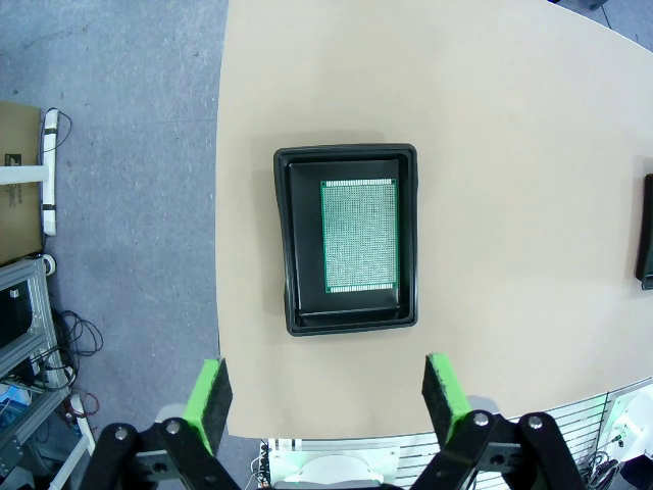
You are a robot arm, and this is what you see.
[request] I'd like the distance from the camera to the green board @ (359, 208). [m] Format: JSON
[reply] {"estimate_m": 0.381}
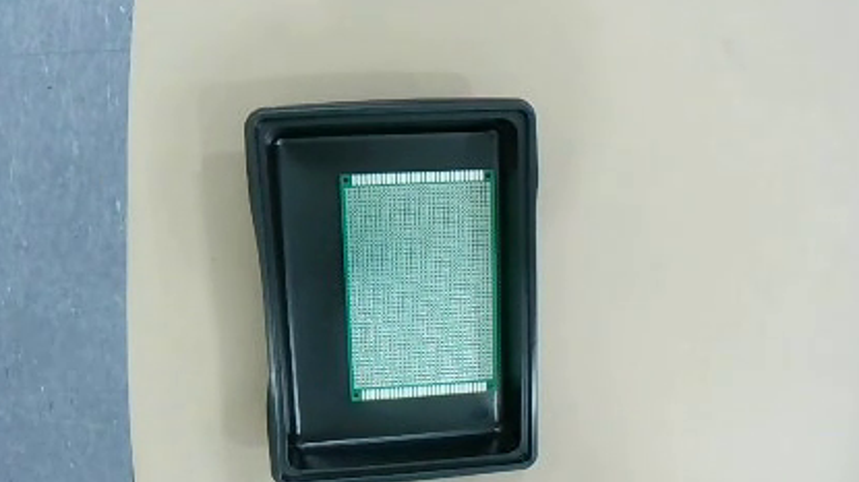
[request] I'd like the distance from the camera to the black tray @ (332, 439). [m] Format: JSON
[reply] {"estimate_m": 0.400}
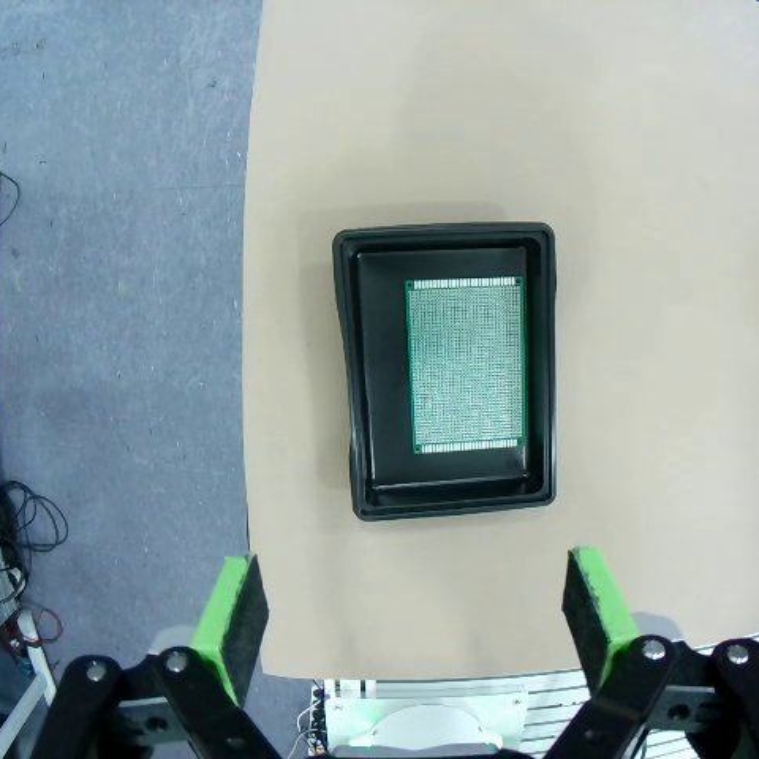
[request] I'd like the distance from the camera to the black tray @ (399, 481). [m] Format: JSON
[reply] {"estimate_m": 0.400}
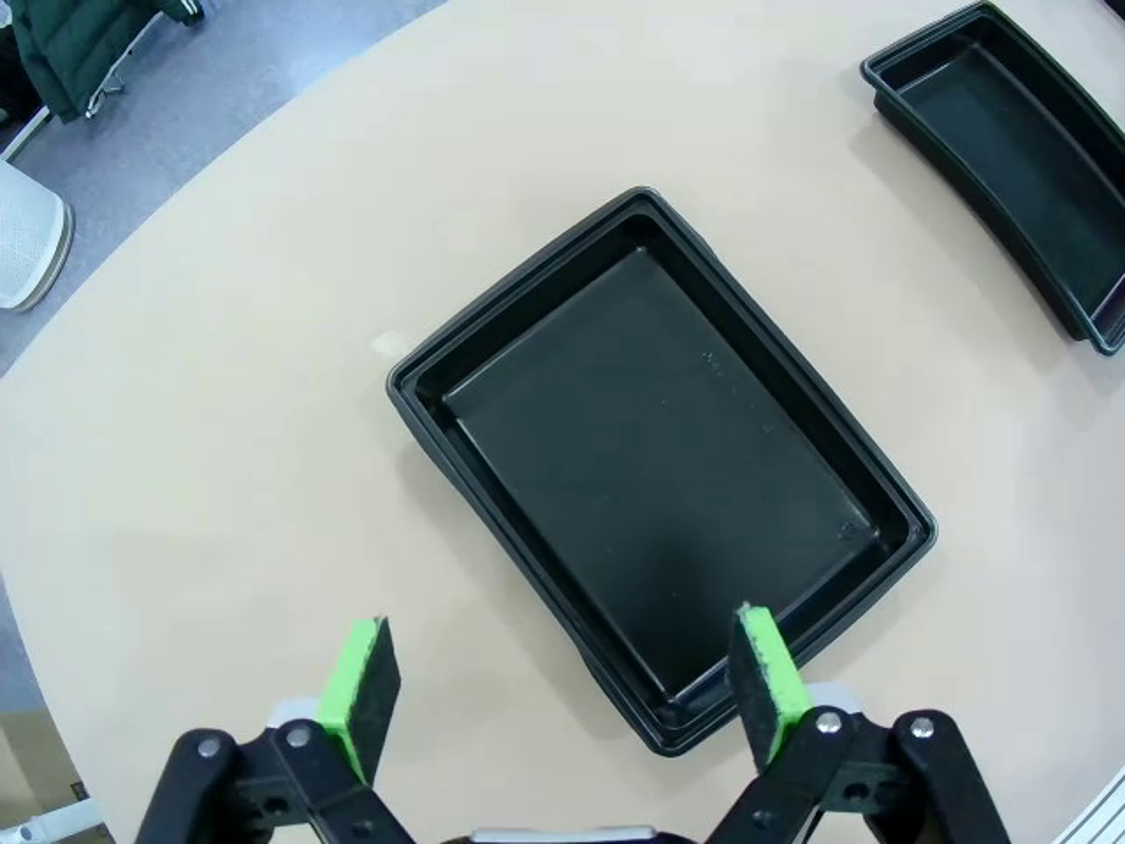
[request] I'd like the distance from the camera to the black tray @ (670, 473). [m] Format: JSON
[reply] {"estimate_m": 0.260}
